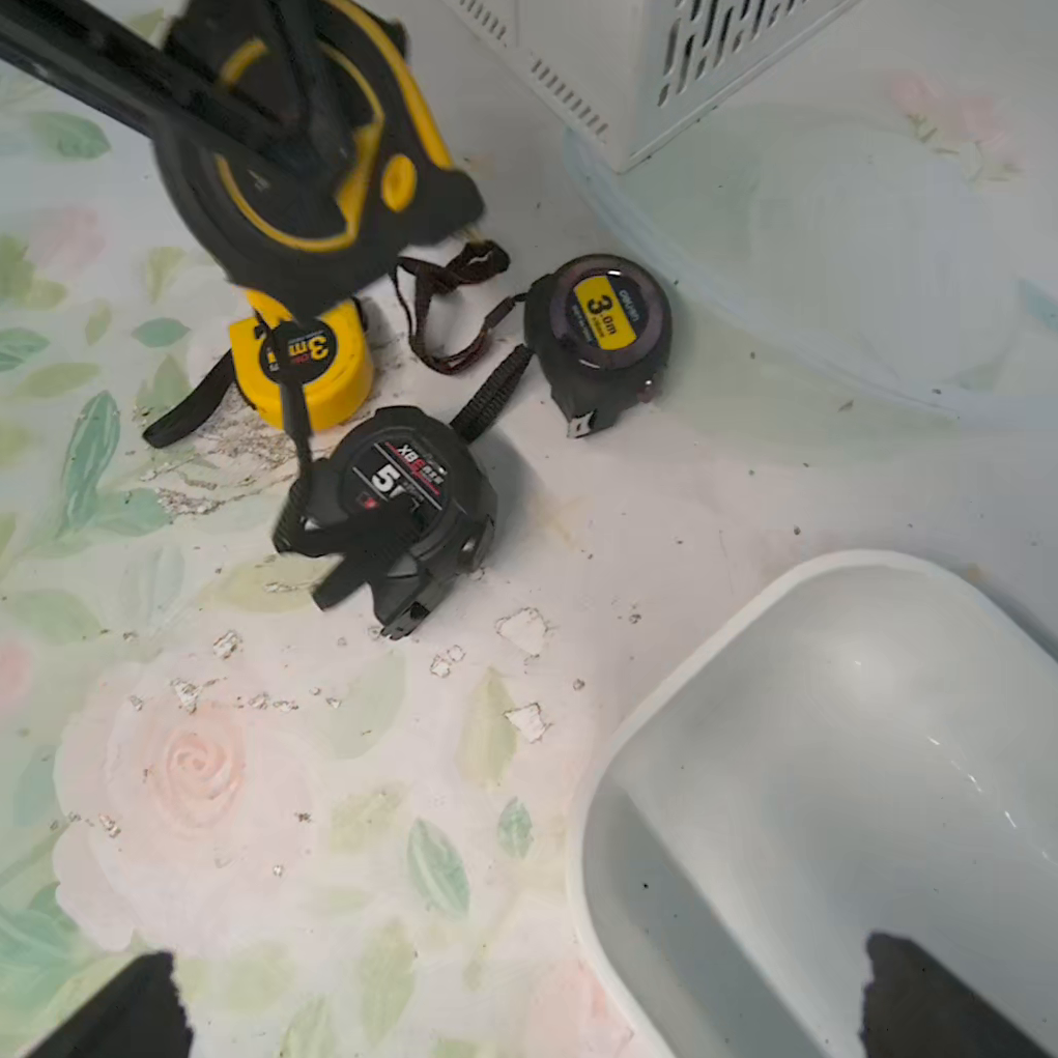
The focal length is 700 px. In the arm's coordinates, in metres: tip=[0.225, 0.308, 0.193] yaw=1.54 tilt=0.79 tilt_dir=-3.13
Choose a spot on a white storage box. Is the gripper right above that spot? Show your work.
White storage box: at (630, 37)
Going straight down, the gripper lands at: (521, 876)
Error right in the image ≈ 0.047 m
Error up in the image ≈ 0.317 m
Image right, in the arm's axes = (cos(yaw), sin(yaw)) = (cos(1.54), sin(1.54)) = (0.031, 1.000)
Image up, in the arm's axes = (-sin(yaw), cos(yaw)) = (-1.000, 0.031)
Move = error right * image right + error up * image up = 0.047 * (0.031, 1.000) + 0.317 * (-1.000, 0.031) = (-0.316, 0.057) m
Goal = tip + move = (0.225, 0.308) + (-0.316, 0.057) = (-0.091, 0.365) m
Length of the move = sqrt((-0.316)^2 + 0.057^2) = 0.321 m
Lined up (within 0.02 m)? 0.321 >= 0.02, so no
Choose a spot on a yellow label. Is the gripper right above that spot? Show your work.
Yellow label: at (595, 291)
Going straight down, the gripper lands at: (521, 876)
Error right in the image ≈ 0.031 m
Error up in the image ≈ 0.218 m
Image right, in the arm's axes = (cos(yaw), sin(yaw)) = (cos(1.54), sin(1.54)) = (0.031, 1.000)
Image up, in the arm's axes = (-sin(yaw), cos(yaw)) = (-1.000, 0.031)
Move = error right * image right + error up * image up = 0.031 * (0.031, 1.000) + 0.218 * (-1.000, 0.031) = (-0.217, 0.038) m
Goal = tip + move = (0.225, 0.308) + (-0.217, 0.038) = (0.008, 0.346) m
Length of the move = sqrt((-0.217)^2 + 0.038^2) = 0.220 m
Lined up (within 0.02 m)? 0.220 >= 0.02, so no
